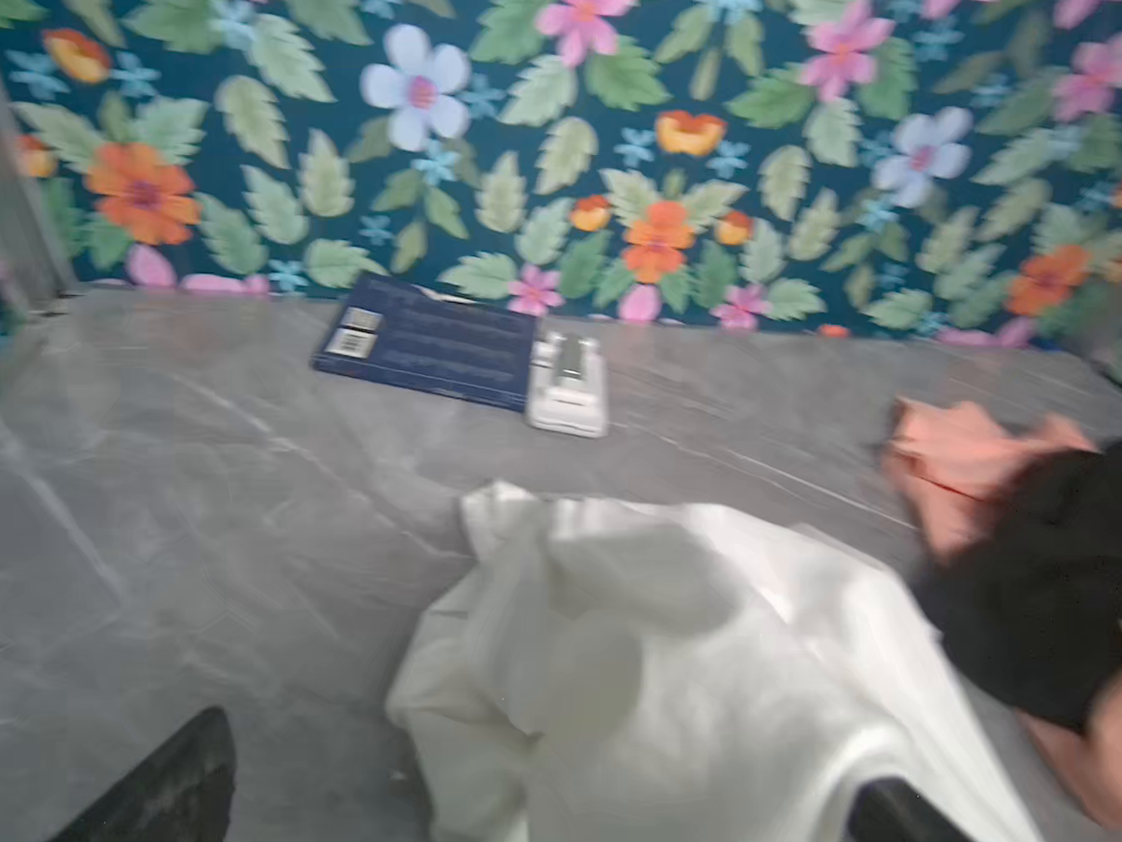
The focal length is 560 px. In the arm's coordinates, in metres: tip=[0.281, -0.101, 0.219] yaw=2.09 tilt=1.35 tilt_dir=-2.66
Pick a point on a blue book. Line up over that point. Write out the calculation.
Blue book: at (406, 340)
Going straight down, the gripper lands: below the image
Offset right in the image ≈ -0.066 m
Offset up in the image ≈ 0.398 m
Image right, in the arm's axes = (cos(yaw), sin(yaw)) = (cos(2.09), sin(2.09)) = (-0.496, 0.868)
Image up, in the arm's axes = (-sin(yaw), cos(yaw)) = (-0.868, -0.496)
Move = offset right × image right + offset up × image up = -0.066 × (-0.496, 0.868) + 0.398 × (-0.868, -0.496) = (-0.313, -0.255) m
Target = tip + move = (0.281, -0.101) + (-0.313, -0.255) = (-0.032, -0.356) m
Length of the move = √((-0.313)² + (-0.255)²) = 0.404 m
Lined up before moving (within 0.02 m)? 0.404 ≥ 0.02, so no
